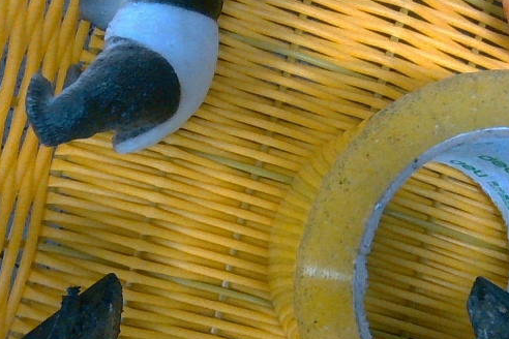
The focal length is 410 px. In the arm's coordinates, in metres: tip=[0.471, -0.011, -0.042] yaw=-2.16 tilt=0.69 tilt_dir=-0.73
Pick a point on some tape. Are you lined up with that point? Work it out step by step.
Tape: pixel (507, 127)
Going straight down, the gripper lands at: (294, 290)
Error right in the picture ~ 0.053 m
Error up in the picture ~ 0.041 m
Picture right, in the arm's axes = (cos(yaw), sin(yaw)) = (cos(-2.16), sin(-2.16)) = (-0.556, -0.831)
Picture up, in the arm's axes = (-sin(yaw), cos(yaw)) = (0.831, -0.556)
Move = error right * picture right + error up * picture up = 0.053 * (-0.556, -0.831) + 0.041 * (0.831, -0.556) = (0.005, -0.067) m
New position = tip + move = (0.471, -0.011) + (0.005, -0.067) = (0.476, -0.078) m
Length of the move = sqrt(0.005**2 + (-0.067)**2) = 0.067 m
Lined up (within 0.02 m)? 0.067 >= 0.02, so no
